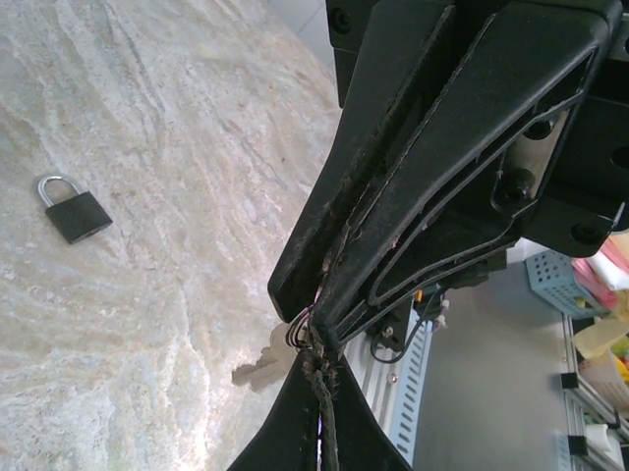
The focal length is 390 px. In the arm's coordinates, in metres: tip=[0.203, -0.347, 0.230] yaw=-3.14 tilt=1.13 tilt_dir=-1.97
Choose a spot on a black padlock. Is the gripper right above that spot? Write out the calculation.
Black padlock: pixel (75, 210)
Going straight down, the gripper lands at: (100, 417)
Error right in the image ≈ -0.052 m
Error up in the image ≈ 0.131 m
Image right, in the arm's axes = (cos(yaw), sin(yaw)) = (cos(-3.14), sin(-3.14)) = (-1.000, -0.002)
Image up, in the arm's axes = (-sin(yaw), cos(yaw)) = (0.002, -1.000)
Move = error right × image right + error up × image up = -0.052 × (-1.000, -0.002) + 0.131 × (0.002, -1.000) = (0.052, -0.131) m
Goal = tip + move = (0.203, -0.347) + (0.052, -0.131) = (0.255, -0.478) m
Length of the move = √(0.052² + (-0.131)²) = 0.141 m
Lined up (within 0.02 m)? 0.141 ≥ 0.02, so no
